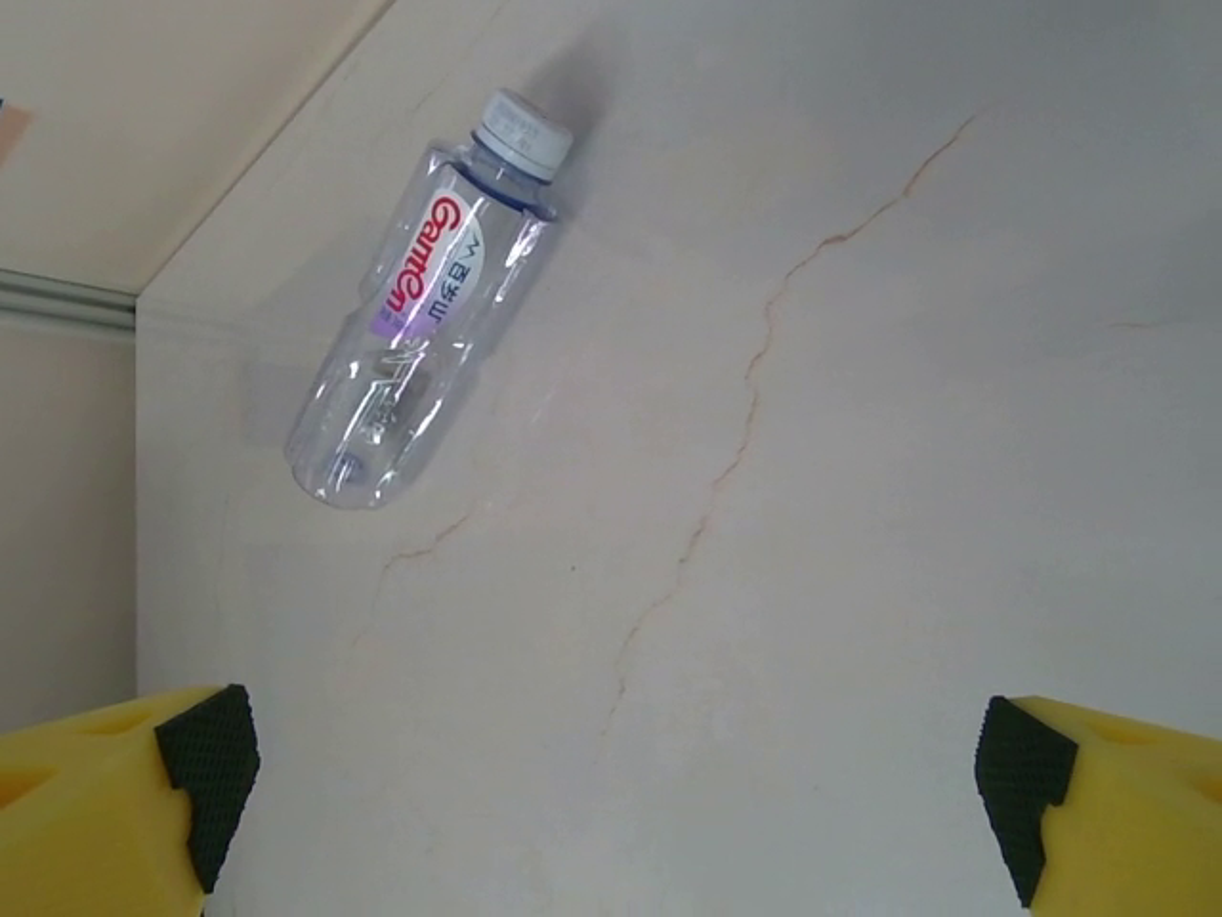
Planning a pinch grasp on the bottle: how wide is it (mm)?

55mm

